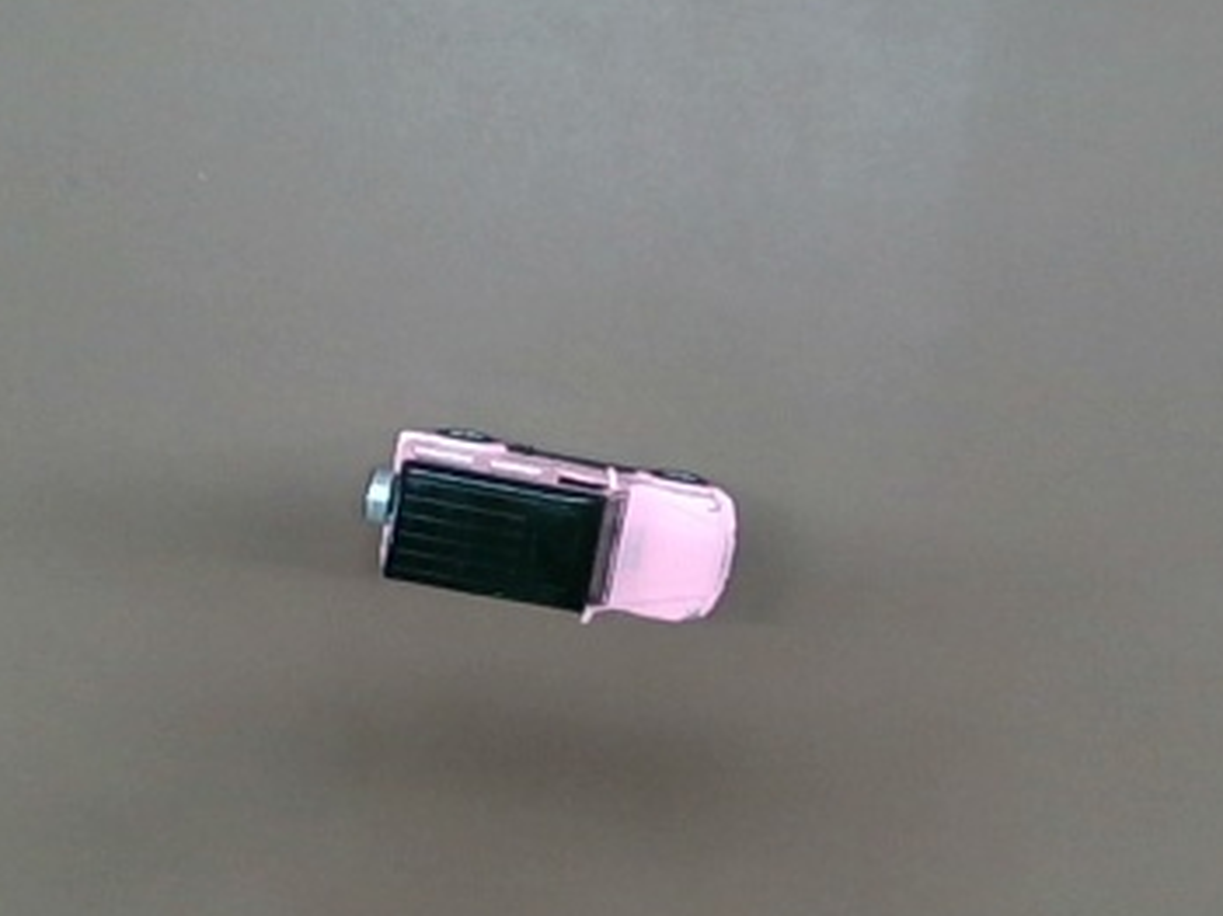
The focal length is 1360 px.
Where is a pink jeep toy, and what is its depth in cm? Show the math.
Pixel: (482, 517)
Endpoints: (367, 492), (729, 564)
Span in the image = sqrt((729 - 367)**2 + (564 - 492)**2) = 369 px
Real span ~ 13.1 cm
Distance from the camera = focal length * real span / span in the image = 1360 * 13.1 / 369 = 48.3 cm
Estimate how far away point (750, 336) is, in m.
0.499
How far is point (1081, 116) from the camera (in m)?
0.488
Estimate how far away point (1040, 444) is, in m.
0.508
